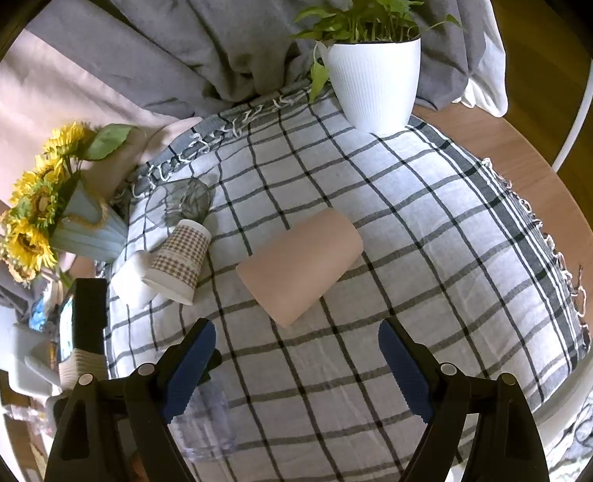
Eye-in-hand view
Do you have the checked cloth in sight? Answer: Yes
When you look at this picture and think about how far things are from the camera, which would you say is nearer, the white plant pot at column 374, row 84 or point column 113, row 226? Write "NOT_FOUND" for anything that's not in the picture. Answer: The white plant pot at column 374, row 84
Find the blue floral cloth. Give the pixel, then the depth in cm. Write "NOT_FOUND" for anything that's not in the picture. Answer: NOT_FOUND
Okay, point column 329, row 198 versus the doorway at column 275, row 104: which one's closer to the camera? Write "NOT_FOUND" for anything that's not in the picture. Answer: NOT_FOUND
